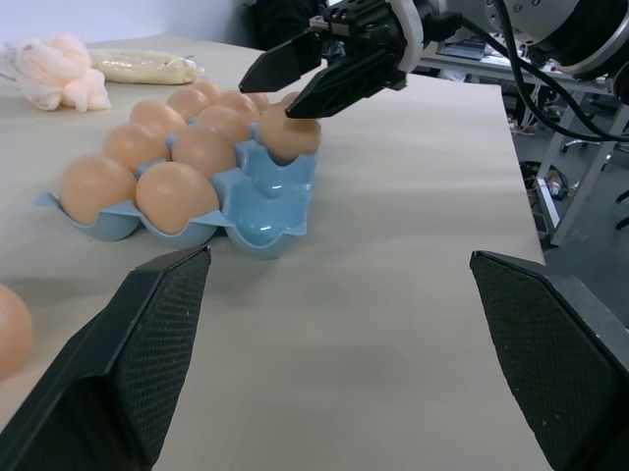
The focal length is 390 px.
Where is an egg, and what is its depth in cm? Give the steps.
Position in the image: (175, 195)
Edges: (144, 213), (203, 176)
Apparent span = √((203 − 144)² + (213 − 176)²) = 70 px
Actual span ≈ 3.6 cm
Distance from the camera = focal length × actual span ÷ apparent span = 390 × 3.6 ÷ 70 = 20.1 cm
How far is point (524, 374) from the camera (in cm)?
7.8
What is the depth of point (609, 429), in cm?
5.8
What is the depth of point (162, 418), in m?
0.073
